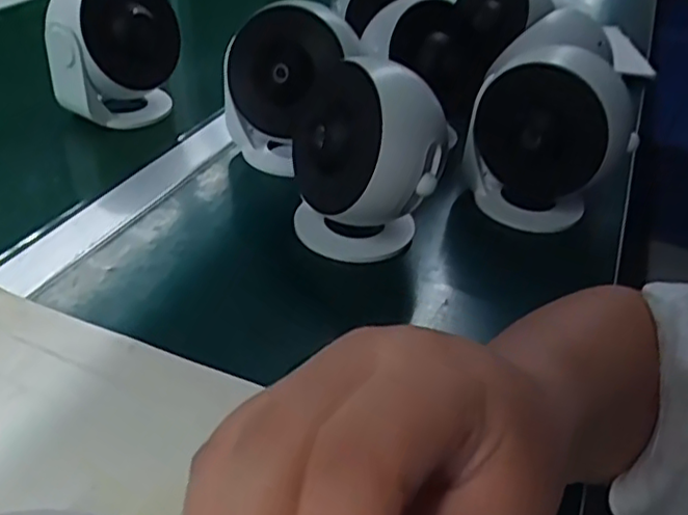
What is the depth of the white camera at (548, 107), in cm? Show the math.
Endpoints: (553, 10), (553, 233)
Real size ~ 18.8 cm
Size in pixels = 233 - 10 = 223 px
Focal length ~ 660 px
Distance = focal length * real size / size in pixels = 660 * 18.8 / 223 = 55.6 cm
